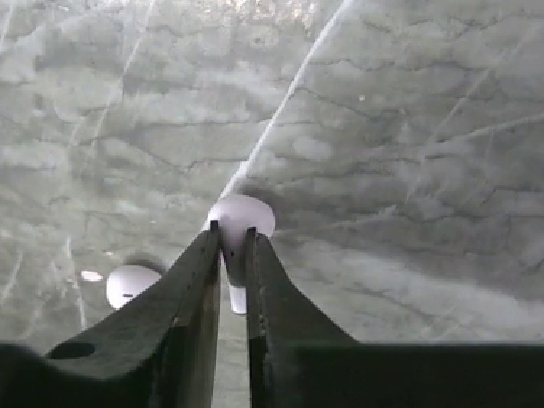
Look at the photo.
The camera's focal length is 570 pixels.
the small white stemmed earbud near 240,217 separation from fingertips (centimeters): 1.2
